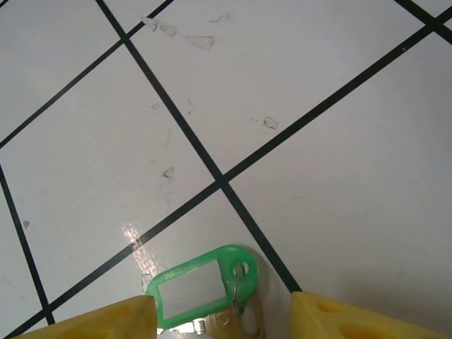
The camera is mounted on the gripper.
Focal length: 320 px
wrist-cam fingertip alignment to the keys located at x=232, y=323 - right 0.4 cm; down 2.1 cm
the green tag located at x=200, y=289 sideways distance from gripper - left 0.8 cm
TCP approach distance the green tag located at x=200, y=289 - 2.7 cm
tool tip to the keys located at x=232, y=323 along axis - 1.4 cm
